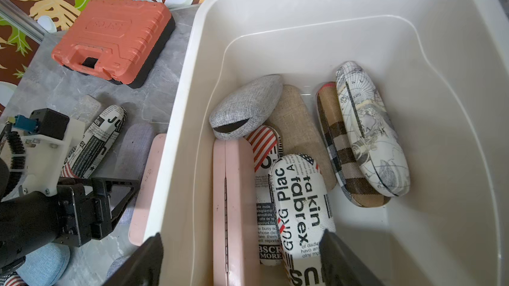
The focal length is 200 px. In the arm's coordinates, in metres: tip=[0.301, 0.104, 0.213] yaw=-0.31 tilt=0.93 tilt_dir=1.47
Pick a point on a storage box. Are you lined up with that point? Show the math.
Storage box: at (322, 12)
Spot straight below the gripper: (272, 240)
Offset right in the picture ~ 0.077 m
Offset up in the picture ~ 0.206 m
Picture right, in the arm's axes = (cos(yaw), sin(yaw)) = (cos(-0.31), sin(-0.31)) = (0.952, -0.305)
Picture up, in the arm's axes = (-sin(yaw), cos(yaw)) = (0.305, 0.952)
Move = offset right * picture right + offset up * picture up = 0.077 * (0.952, -0.305) + 0.206 * (0.305, 0.952) = (0.136, 0.173) m
Target = tip + move = (0.301, 0.104) + (0.136, 0.173) = (0.437, 0.277) m
Length of the move = sqrt(0.136**2 + 0.173**2) = 0.220 m
Lined up (within 0.02 m)? 0.220 >= 0.02, so no
